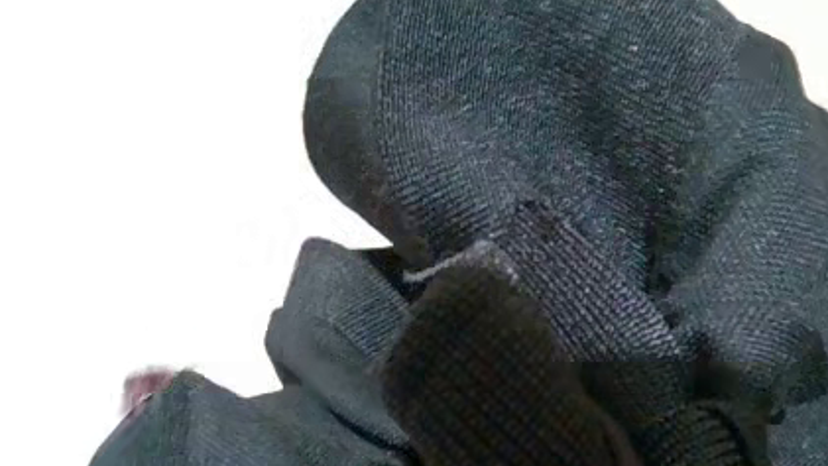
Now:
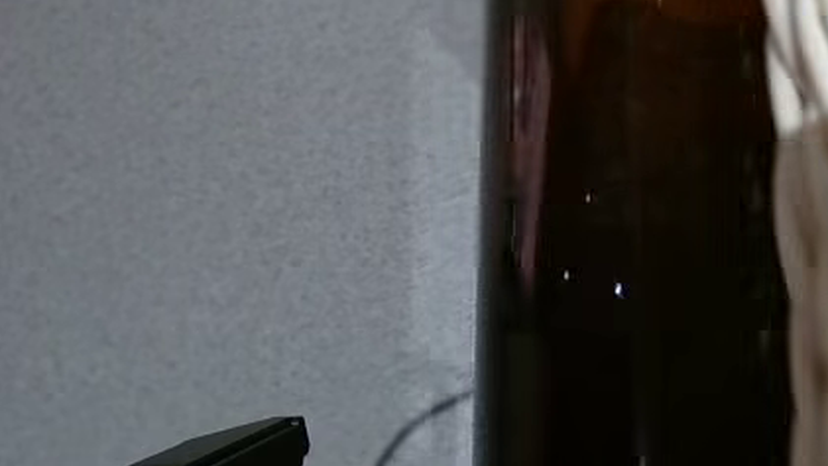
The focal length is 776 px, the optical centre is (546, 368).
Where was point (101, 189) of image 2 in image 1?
out of view
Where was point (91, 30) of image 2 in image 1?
out of view
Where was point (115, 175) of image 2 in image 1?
out of view
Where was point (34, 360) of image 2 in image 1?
out of view
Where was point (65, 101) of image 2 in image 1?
out of view
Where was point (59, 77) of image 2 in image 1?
out of view
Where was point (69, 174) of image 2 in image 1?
out of view
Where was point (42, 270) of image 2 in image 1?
out of view
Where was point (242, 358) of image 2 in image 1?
out of view
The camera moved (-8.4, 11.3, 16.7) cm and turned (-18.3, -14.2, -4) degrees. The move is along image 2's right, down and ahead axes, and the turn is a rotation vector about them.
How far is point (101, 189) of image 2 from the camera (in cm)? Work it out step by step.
Match in image 1: out of view, so can't triangulate
Estimated depth ≈ 53.1 cm
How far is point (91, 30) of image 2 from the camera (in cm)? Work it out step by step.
Match in image 1: out of view, so can't triangulate
Estimated depth ≈ 54.5 cm
